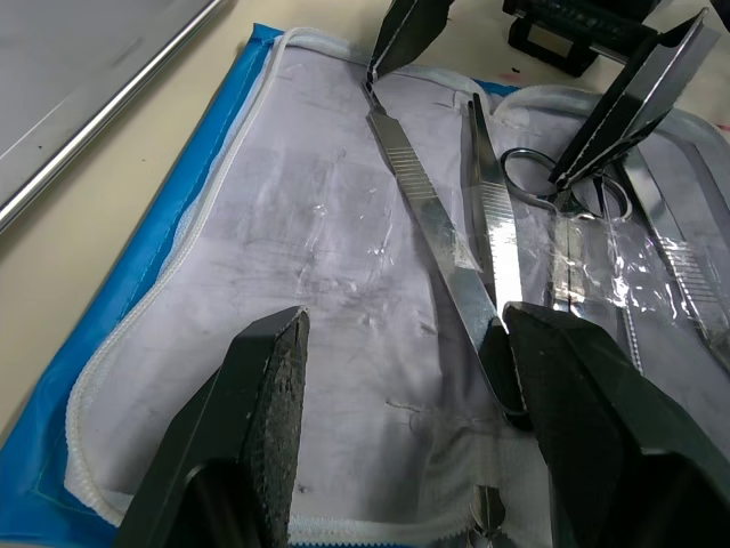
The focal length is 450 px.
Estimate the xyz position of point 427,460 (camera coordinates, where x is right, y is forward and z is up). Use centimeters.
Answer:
(1.2, 9.1, -3.8)

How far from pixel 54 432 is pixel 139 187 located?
0.07 meters

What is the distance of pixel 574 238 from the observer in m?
0.13

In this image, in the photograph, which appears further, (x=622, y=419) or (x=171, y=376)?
(x=171, y=376)

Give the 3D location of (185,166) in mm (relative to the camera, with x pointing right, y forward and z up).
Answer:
(-52, 130, 30)

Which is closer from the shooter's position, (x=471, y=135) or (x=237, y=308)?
(x=237, y=308)

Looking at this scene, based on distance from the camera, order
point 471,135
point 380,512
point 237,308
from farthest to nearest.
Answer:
point 471,135 > point 237,308 > point 380,512

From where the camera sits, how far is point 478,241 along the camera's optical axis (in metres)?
0.13

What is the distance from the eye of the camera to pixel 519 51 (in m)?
0.20

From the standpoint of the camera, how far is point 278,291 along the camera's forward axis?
11.0 centimetres

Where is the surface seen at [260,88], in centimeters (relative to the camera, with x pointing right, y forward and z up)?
(-3.6, 15.3, 6.2)

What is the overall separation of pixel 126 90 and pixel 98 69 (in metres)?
0.03

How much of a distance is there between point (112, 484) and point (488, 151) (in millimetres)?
136

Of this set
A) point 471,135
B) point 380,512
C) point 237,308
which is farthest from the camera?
point 471,135

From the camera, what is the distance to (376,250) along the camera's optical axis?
0.12 m

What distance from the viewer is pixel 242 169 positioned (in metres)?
0.13

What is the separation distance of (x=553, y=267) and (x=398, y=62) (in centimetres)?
9.8

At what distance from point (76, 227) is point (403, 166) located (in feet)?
0.30

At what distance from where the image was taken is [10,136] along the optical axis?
0.14 m

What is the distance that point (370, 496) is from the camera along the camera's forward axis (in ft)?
0.28

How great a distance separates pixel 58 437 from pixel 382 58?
5.72 inches

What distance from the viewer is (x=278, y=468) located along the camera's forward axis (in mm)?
67
